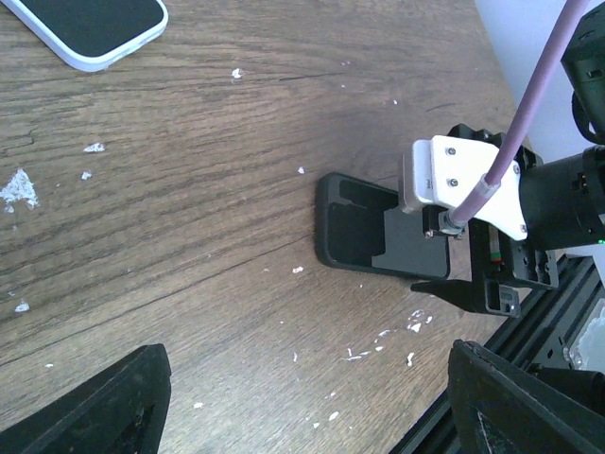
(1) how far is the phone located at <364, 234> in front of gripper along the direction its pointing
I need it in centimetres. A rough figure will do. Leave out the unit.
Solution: 20
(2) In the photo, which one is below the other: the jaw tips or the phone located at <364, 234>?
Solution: the jaw tips
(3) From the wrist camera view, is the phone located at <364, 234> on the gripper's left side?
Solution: no
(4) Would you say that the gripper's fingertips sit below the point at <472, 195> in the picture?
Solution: yes
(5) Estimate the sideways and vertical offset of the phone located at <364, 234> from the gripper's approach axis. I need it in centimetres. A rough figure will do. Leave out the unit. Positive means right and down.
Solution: [5, 6]
